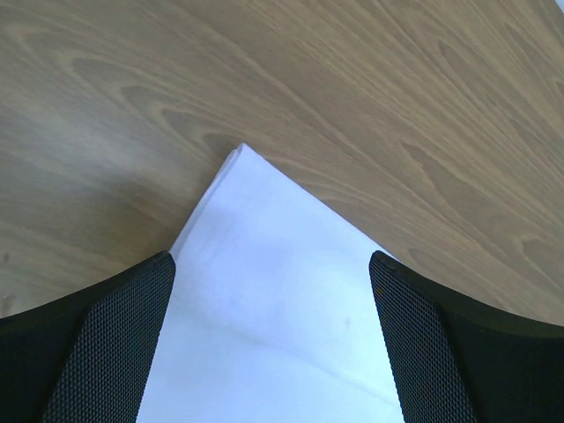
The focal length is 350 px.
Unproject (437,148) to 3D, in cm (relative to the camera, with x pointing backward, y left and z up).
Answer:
(-29.4, -13.1, 5.8)

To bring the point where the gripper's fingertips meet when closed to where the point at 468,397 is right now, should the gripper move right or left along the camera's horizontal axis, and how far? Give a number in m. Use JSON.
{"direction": "right", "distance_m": 0.044}

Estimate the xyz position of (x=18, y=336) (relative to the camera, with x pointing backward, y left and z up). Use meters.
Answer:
(-0.063, 0.050, -0.022)

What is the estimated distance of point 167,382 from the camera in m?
0.211

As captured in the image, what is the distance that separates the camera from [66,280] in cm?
18.5

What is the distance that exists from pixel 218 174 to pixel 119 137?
5.9 centimetres

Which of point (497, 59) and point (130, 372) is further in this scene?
point (497, 59)

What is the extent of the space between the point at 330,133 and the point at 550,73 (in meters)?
0.278

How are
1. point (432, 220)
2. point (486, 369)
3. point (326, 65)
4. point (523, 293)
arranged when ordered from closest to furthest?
1. point (486, 369)
2. point (326, 65)
3. point (432, 220)
4. point (523, 293)

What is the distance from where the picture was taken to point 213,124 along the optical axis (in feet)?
0.699

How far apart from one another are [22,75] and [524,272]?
0.446m

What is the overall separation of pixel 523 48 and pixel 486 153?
0.114 metres

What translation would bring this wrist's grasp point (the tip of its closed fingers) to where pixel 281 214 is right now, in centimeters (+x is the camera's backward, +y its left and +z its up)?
(-8.7, -0.4, 2.0)

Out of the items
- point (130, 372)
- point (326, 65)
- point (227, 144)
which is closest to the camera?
point (130, 372)

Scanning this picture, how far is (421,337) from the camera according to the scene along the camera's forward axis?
0.308 ft

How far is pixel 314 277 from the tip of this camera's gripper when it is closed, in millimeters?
108

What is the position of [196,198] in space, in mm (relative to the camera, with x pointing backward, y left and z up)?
(-212, 54, 10)

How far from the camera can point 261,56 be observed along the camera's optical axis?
0.223 meters

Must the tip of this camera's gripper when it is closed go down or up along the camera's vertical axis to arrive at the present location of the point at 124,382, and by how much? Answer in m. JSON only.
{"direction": "down", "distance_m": 0.032}

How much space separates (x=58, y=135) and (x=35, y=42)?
4.6cm

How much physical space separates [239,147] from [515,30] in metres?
0.303

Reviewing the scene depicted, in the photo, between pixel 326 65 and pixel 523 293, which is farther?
pixel 523 293

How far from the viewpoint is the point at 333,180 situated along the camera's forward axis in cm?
25.2

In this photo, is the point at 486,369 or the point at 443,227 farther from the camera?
the point at 443,227

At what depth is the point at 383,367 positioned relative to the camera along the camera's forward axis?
0.284 metres

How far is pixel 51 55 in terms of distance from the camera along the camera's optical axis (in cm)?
17.6

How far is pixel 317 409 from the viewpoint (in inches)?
10.19
